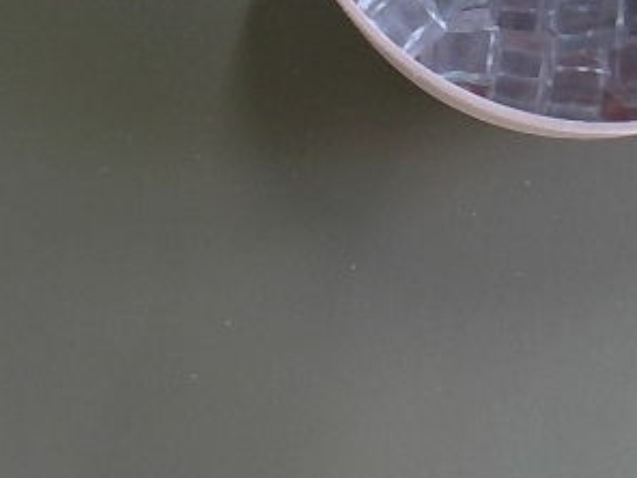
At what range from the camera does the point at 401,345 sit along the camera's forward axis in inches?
15.25

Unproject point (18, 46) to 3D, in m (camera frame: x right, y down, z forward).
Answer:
(-0.120, -0.077, 0.412)

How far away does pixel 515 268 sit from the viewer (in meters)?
0.389

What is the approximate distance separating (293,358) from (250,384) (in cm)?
2.0

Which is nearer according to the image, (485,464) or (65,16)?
(485,464)

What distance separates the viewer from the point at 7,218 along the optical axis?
1.321ft

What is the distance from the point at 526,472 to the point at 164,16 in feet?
0.759

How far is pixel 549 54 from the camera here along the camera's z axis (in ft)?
1.132

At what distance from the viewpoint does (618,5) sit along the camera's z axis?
13.52 inches

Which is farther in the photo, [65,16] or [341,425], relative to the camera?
[65,16]

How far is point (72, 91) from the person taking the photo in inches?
16.08

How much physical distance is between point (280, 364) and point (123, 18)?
15.3 centimetres

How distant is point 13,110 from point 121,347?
4.12 inches

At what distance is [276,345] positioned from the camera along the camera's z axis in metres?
0.390

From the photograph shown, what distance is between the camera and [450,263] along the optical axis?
1.283ft

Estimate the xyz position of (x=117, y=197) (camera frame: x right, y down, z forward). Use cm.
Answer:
(-8.0, -1.6, 40.1)

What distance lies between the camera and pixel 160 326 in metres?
0.393

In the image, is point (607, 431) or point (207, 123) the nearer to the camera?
point (607, 431)

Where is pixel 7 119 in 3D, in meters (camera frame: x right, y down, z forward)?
(-0.124, -0.047, 0.408)

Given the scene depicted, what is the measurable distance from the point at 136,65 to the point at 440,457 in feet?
0.647

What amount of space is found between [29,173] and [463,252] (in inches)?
6.92
